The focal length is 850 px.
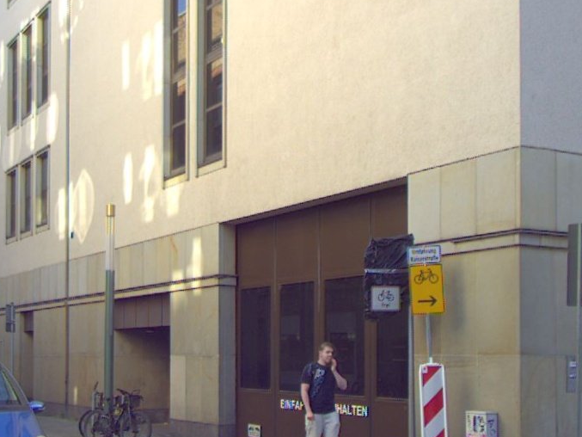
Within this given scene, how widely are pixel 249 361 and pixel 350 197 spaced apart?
4.19 metres

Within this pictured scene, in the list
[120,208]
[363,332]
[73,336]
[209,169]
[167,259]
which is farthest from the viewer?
[73,336]

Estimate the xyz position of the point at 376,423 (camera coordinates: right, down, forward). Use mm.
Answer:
(1283, 2990, 13046)

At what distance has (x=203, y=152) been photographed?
55.2 feet

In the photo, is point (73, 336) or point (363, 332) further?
point (73, 336)

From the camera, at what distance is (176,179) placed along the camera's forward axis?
17.5 m

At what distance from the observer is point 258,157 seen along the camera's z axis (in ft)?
49.9

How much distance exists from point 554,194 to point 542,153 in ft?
1.68

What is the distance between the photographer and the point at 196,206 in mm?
16794

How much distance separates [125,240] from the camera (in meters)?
19.3

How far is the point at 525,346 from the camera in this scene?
35.8ft

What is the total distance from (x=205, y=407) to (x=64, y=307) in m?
7.43

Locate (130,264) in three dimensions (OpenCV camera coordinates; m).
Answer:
(-3.61, 0.97, 18.91)

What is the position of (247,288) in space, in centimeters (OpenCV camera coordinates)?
(-87, 130, 1669)

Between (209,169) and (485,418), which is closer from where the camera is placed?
(485,418)

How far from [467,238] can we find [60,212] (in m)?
13.8

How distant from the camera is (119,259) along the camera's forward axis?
1941 centimetres

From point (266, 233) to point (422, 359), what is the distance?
202 inches

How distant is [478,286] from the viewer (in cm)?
1128

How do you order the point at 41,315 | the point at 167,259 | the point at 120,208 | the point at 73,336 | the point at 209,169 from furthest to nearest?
the point at 41,315 → the point at 73,336 → the point at 120,208 → the point at 167,259 → the point at 209,169

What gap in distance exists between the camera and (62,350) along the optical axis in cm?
2188

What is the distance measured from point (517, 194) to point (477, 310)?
4.71ft

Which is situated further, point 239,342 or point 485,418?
point 239,342
